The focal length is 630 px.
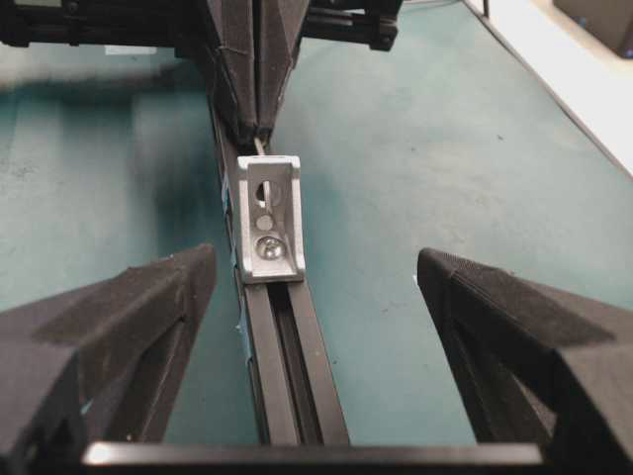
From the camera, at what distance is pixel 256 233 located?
197 mm

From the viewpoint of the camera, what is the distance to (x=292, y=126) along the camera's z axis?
1.059ft

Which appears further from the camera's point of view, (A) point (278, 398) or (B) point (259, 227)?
(B) point (259, 227)

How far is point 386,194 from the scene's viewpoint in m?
0.288

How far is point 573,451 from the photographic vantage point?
9.4cm

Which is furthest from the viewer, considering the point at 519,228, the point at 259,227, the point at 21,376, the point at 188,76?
the point at 188,76

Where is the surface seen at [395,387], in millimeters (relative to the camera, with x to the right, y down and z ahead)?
(29, 51, 209)

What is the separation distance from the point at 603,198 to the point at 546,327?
9.04 inches

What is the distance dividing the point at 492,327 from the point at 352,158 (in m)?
0.193

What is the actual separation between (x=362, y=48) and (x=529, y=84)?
0.106 m

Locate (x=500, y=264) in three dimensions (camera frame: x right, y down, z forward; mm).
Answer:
(80, 13, 260)

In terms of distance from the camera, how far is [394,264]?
0.832 ft

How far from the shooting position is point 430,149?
1.050 ft

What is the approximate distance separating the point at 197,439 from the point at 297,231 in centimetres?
6.9

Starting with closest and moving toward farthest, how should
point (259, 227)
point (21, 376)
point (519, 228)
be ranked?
point (21, 376)
point (259, 227)
point (519, 228)

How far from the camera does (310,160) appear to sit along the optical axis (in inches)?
11.88

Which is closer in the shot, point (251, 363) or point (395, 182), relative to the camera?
point (251, 363)

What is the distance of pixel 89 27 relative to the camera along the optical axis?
31.9cm

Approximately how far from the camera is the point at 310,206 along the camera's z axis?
276 millimetres

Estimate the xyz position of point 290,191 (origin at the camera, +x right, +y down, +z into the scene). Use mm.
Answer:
(-5, -13, 193)

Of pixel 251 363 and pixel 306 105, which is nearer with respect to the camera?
pixel 251 363

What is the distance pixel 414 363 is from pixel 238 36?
12.6 centimetres

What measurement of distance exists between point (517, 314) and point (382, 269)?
14.0 centimetres
